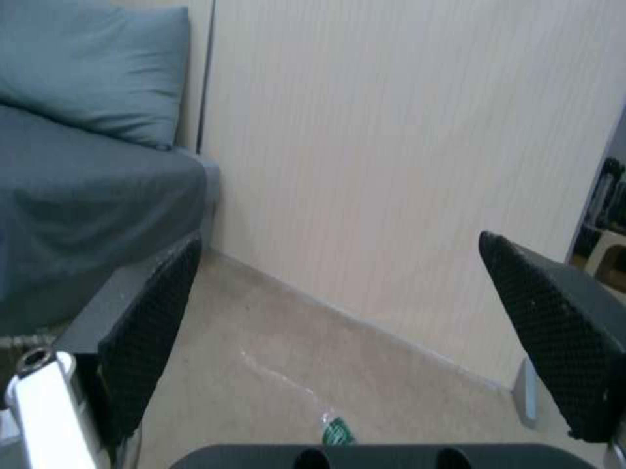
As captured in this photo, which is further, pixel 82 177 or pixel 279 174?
pixel 279 174

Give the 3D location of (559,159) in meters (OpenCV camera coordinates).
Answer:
(0.691, -0.162, 0.884)

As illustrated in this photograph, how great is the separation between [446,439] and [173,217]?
3.023 ft

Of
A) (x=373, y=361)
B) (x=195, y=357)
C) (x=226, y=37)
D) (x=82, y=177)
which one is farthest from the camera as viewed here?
(x=226, y=37)

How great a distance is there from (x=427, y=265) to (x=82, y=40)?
1.313 metres

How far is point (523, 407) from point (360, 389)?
498 mm

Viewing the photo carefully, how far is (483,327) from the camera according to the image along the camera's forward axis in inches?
41.07

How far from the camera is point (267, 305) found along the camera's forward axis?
1.134 m

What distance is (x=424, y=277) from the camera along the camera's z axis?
3.547 feet

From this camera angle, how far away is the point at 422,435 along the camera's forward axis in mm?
794

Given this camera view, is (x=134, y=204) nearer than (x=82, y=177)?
No

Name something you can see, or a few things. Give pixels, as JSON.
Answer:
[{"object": "green-labelled clear bottle", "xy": [338, 432]}]

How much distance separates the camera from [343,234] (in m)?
1.157

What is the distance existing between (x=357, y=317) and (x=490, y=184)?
0.563 m

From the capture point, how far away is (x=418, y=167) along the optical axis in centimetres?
102.2

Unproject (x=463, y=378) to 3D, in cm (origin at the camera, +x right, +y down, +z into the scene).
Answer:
(49.6, 35.6, 104.6)

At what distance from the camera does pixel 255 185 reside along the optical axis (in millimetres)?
1250

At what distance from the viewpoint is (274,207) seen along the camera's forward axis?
123.7 cm
